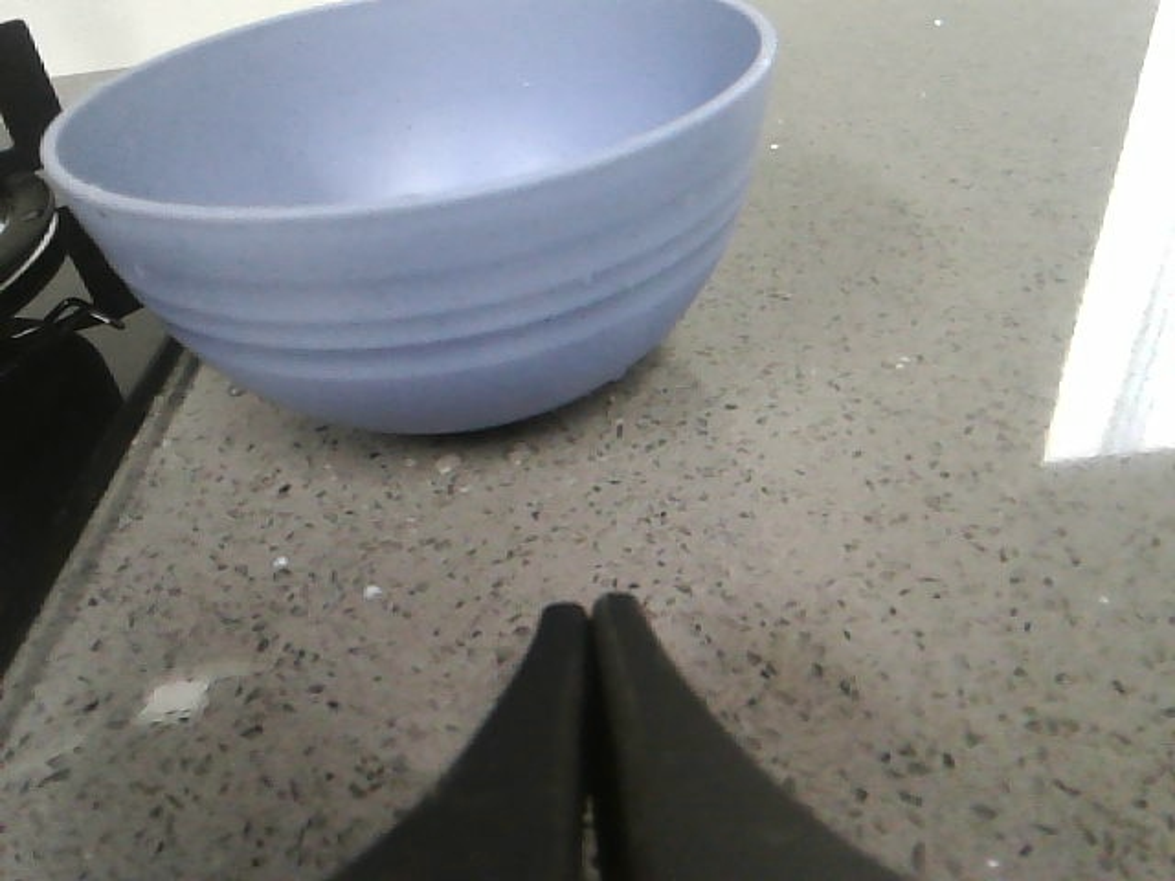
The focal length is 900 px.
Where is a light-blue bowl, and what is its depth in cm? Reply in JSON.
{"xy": [432, 204], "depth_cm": 13.2}
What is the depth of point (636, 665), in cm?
9.4
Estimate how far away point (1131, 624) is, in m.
0.153
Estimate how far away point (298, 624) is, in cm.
16.9
